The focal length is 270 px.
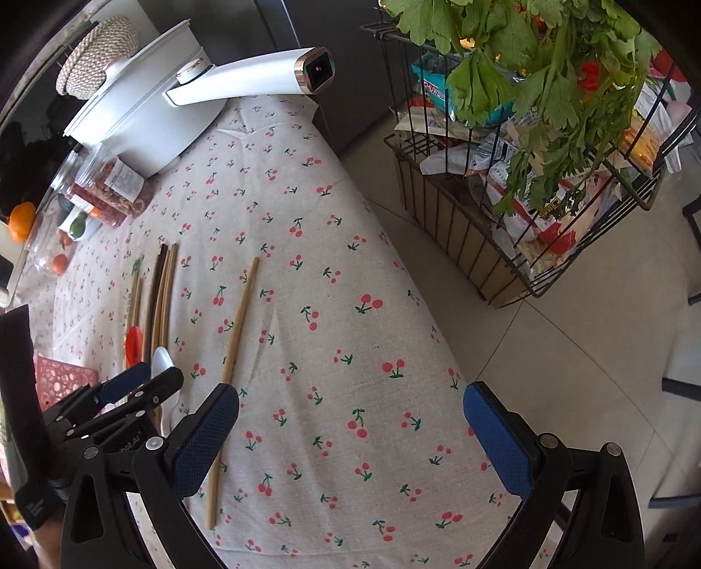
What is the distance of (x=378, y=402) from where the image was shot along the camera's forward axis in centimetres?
15.7

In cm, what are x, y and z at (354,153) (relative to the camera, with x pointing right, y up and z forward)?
(0.4, 39.0, 60.1)

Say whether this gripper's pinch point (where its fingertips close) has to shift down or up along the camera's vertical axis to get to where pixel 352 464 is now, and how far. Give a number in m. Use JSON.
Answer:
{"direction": "down", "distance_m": 0.061}

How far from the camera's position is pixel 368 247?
0.189m

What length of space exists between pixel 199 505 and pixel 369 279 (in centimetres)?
24.1

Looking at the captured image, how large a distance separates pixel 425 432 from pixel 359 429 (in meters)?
0.040

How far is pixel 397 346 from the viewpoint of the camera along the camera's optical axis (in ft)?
0.540

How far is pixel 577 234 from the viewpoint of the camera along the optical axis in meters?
0.169

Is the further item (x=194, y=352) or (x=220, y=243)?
(x=220, y=243)

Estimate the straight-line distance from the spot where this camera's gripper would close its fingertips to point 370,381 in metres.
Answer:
0.035

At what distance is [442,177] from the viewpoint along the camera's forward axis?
30.0 centimetres

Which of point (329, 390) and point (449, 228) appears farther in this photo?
point (449, 228)

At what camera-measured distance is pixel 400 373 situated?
0.523 ft

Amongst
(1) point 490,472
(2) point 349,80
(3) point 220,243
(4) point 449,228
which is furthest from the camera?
(2) point 349,80

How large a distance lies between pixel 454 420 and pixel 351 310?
0.096m

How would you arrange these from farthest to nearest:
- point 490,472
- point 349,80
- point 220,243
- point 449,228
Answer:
point 349,80 → point 449,228 → point 220,243 → point 490,472

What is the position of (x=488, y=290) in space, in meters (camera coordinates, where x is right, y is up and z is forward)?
(0.211, 0.028, 0.383)

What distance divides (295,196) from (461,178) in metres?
0.207

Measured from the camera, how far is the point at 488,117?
0.083 meters

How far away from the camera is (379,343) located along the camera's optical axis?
16.7cm

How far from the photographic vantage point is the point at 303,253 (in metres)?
0.199

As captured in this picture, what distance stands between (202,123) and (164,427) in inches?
14.36

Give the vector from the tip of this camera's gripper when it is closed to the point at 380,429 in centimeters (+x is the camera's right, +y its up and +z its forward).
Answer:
(1.6, -3.7, 2.2)

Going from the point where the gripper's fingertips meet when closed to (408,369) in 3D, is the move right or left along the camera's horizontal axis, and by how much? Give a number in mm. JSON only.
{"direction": "right", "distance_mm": 33}

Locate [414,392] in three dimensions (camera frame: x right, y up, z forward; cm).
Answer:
(3.7, -5.1, 15.5)

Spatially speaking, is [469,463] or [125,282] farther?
[125,282]

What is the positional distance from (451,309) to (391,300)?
0.338m
